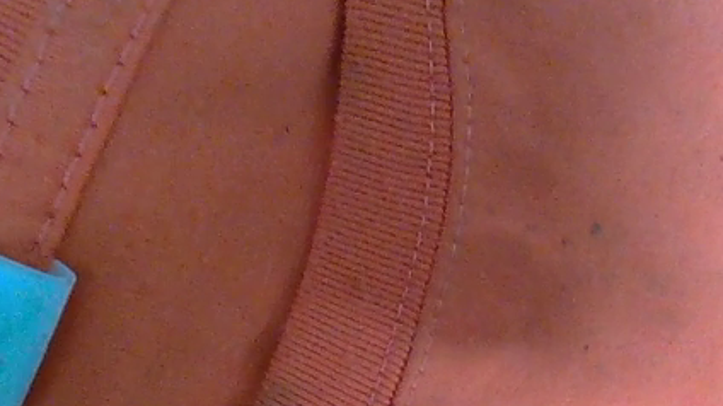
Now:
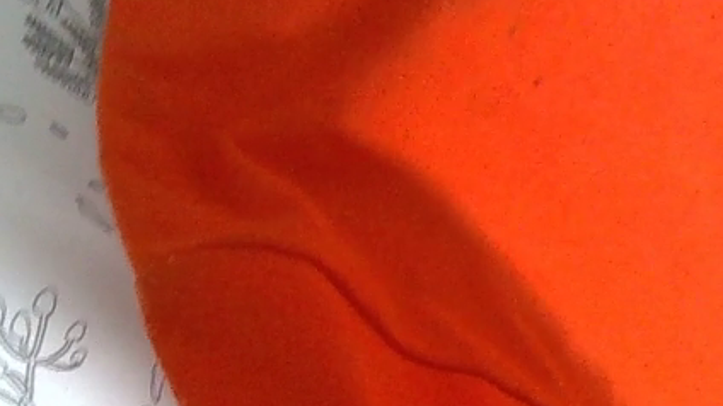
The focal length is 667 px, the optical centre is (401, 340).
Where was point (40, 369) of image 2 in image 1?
out of view
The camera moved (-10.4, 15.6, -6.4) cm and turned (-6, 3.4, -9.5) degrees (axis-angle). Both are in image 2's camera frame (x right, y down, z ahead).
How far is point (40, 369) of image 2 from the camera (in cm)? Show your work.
Match in image 1: out of view, so can't triangulate
Depth ~ 14.3 cm
